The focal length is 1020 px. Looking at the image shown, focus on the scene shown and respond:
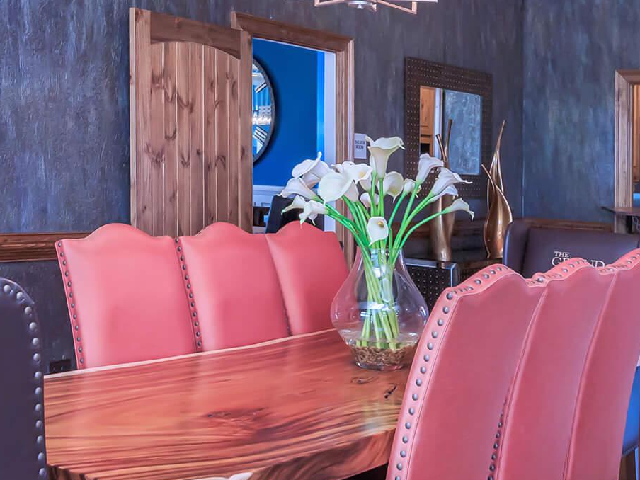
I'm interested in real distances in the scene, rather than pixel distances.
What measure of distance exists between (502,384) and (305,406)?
16.2 inches

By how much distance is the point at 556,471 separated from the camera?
8.46 feet

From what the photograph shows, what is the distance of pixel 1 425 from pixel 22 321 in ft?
0.46

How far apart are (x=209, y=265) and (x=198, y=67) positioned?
1.49m

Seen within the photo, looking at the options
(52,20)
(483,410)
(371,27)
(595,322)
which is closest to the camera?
(483,410)

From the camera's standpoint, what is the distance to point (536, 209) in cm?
716

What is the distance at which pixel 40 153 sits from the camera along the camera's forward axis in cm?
373

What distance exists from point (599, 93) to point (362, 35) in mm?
2024

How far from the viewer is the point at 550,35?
277 inches

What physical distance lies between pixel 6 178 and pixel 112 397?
1642mm

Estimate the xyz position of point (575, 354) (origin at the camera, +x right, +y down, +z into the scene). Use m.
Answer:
(0.59, 0.27, 2.49)

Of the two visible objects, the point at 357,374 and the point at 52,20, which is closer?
the point at 357,374

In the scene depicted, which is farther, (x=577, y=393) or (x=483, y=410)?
(x=577, y=393)

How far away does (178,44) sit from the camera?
4182 mm

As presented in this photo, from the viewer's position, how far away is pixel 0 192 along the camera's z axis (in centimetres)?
359

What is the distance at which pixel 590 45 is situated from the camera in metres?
6.87

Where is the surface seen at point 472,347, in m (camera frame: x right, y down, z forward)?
(0.29, 0.20, 2.00)

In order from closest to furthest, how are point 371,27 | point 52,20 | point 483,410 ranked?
point 483,410 → point 52,20 → point 371,27

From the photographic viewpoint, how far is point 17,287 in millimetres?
1240

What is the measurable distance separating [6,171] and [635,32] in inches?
177

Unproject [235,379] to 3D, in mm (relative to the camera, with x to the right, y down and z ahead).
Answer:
(-209, 338, 2475)

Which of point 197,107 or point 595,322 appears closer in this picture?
point 595,322

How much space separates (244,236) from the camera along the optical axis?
3.24 m
